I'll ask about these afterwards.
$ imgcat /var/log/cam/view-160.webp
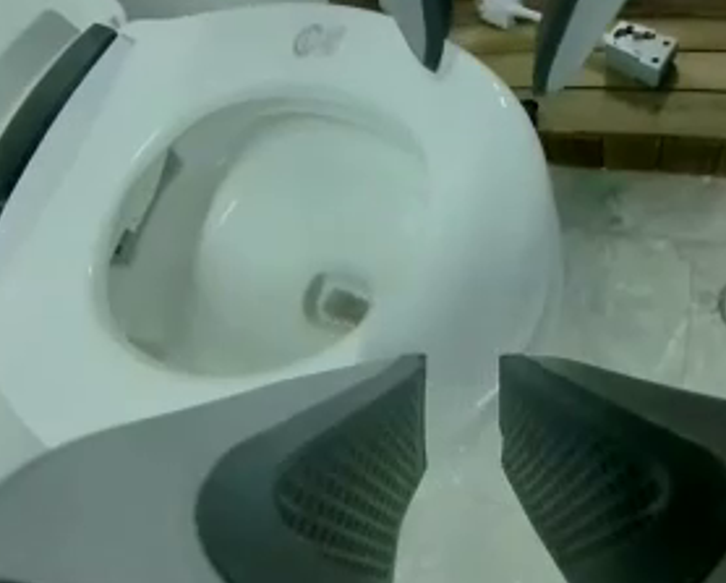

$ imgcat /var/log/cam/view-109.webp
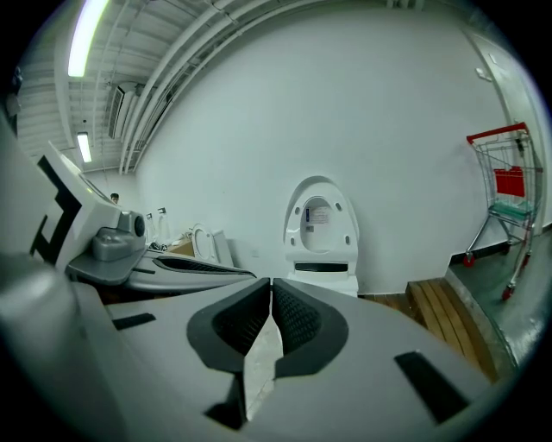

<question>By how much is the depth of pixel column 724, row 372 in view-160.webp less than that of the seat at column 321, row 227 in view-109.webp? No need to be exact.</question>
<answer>37 centimeters</answer>
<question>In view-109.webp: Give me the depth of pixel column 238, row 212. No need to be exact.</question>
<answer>116 centimeters</answer>
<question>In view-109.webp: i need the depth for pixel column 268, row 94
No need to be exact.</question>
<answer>79 centimeters</answer>
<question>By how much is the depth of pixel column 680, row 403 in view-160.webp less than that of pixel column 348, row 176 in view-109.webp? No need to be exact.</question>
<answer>64 centimeters</answer>
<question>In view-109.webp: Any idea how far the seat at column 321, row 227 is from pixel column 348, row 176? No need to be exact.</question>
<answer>35 centimeters</answer>
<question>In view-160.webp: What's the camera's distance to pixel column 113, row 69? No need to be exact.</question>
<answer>35 centimeters</answer>
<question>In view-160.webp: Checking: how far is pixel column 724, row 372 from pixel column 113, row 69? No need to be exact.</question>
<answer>79 centimeters</answer>
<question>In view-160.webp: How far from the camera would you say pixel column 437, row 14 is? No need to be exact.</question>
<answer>13 centimeters</answer>
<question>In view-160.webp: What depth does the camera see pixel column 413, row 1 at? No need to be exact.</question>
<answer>13 centimeters</answer>
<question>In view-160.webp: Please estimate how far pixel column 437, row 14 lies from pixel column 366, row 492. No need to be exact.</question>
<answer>16 centimeters</answer>
